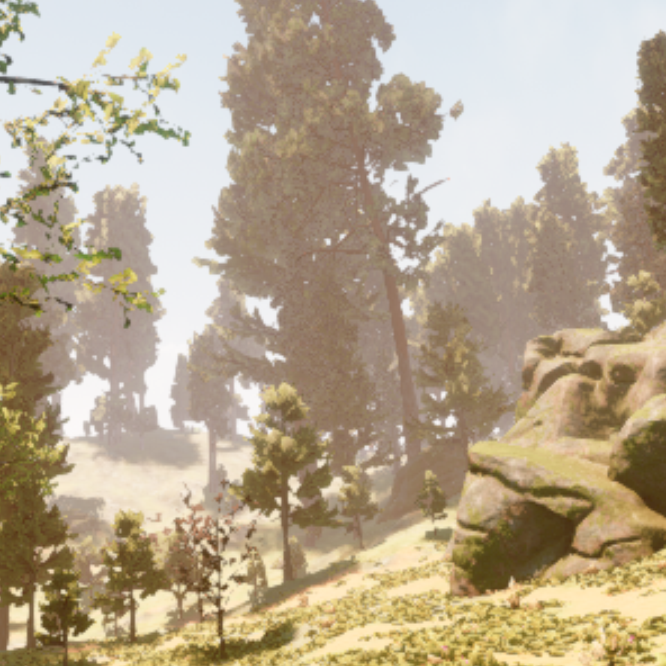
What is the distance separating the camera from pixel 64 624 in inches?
1012

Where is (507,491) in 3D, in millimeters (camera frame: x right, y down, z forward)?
(5722, 5237, 22708)

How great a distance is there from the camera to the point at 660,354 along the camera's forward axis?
104 ft

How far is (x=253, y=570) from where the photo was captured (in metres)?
51.3

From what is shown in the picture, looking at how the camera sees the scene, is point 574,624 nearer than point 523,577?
Yes

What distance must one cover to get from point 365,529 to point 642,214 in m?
41.9

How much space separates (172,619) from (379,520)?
25.3 m

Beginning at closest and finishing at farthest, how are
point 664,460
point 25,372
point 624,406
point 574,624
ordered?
point 574,624
point 664,460
point 624,406
point 25,372

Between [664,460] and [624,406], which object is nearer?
[664,460]

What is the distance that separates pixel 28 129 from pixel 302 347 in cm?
5723

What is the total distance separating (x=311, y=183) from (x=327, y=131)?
5552 mm

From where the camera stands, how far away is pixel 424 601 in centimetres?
2255

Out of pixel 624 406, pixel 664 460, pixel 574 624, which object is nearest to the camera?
pixel 574 624

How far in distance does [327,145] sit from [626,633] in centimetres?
6440

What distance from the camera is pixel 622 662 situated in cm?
993

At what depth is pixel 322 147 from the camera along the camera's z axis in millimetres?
72034

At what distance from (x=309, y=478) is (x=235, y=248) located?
45983mm

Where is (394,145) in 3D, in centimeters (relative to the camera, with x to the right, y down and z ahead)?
(597, -1694, 6922)

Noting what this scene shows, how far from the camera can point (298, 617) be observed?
23935mm

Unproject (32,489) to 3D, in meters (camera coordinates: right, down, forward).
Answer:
(-15.14, 8.12, 36.70)

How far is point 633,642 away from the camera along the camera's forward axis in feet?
34.4

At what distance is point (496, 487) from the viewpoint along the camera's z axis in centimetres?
2302
